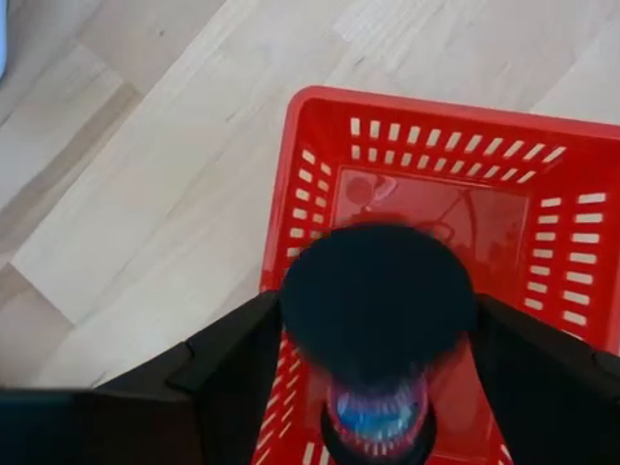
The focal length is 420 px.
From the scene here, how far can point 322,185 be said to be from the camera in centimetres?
16.9

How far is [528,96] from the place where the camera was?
0.18 meters

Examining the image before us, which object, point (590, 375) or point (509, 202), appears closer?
point (590, 375)

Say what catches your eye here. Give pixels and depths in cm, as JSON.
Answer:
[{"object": "red tray", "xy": [589, 168], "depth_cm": 13.8}, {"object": "small black-capped cylinder", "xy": [375, 310], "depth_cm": 9.1}]

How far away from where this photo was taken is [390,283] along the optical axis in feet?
0.31

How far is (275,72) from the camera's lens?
196 millimetres

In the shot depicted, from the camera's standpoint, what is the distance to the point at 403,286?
3.68 inches

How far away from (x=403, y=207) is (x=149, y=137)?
0.12 metres

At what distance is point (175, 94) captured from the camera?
203 mm

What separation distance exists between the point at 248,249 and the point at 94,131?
0.312 feet

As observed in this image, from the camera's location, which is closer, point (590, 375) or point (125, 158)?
point (590, 375)

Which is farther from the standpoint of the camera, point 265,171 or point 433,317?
point 265,171

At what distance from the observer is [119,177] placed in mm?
206

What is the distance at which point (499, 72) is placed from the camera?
0.18 m

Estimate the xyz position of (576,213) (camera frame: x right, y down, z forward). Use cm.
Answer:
(9.6, -0.7, 14.5)

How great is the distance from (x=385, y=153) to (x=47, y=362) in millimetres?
190

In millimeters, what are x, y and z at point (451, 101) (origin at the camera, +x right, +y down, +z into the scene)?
(64, -59, 185)
